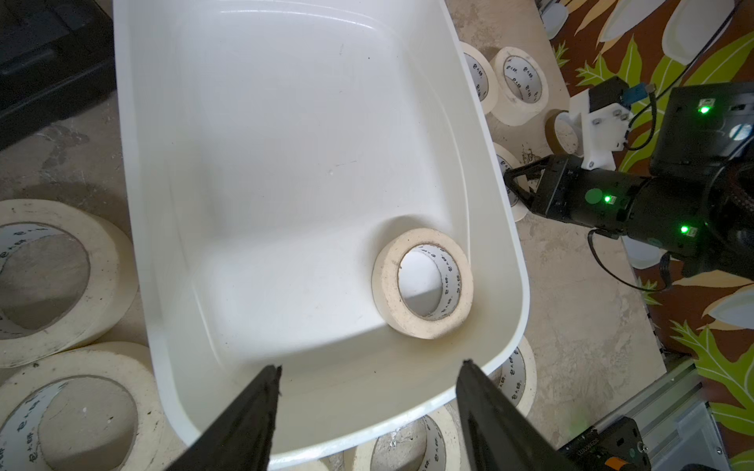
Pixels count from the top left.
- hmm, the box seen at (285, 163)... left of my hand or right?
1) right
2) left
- 2
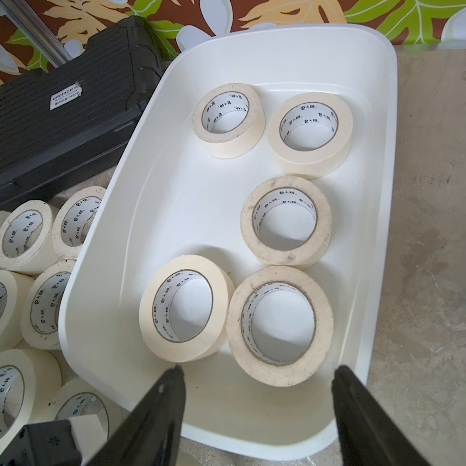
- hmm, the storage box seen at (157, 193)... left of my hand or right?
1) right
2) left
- 2
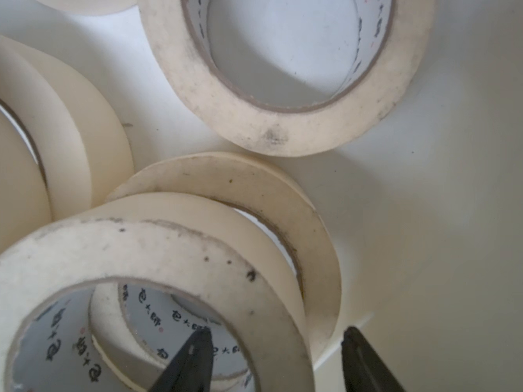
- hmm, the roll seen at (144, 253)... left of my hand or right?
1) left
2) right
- 1
